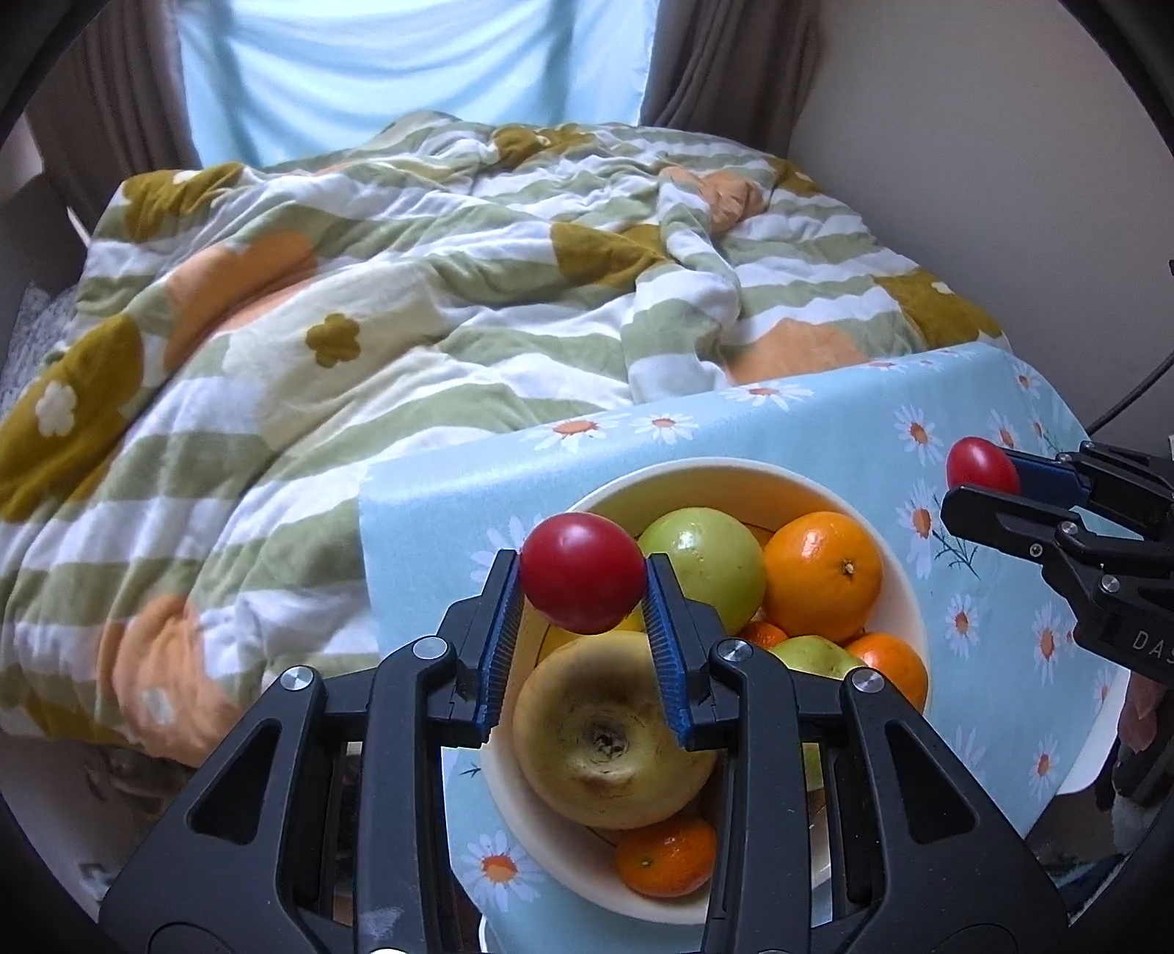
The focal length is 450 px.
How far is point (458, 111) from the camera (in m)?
0.967
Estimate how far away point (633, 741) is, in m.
0.106
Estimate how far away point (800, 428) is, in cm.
25.4
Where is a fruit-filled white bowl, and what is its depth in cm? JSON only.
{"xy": [760, 494], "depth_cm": 19.5}
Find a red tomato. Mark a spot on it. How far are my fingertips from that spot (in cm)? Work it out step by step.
Where the fingertips would meet: at (583, 567), depth ≈ 13.1 cm
Red tomato: at (580, 571), depth ≈ 10.3 cm
Forward = object depth - fingertip depth = 10.3 - 13.1 = -2.8 cm
Right of the fingertips ≈ -0.1 cm
Down from the fingertips ≈ -0.6 cm
Distance = √(forward² + right² + down²) = √((-2.8)² + (-0.1)² + (-0.6)²) = 2.9 cm
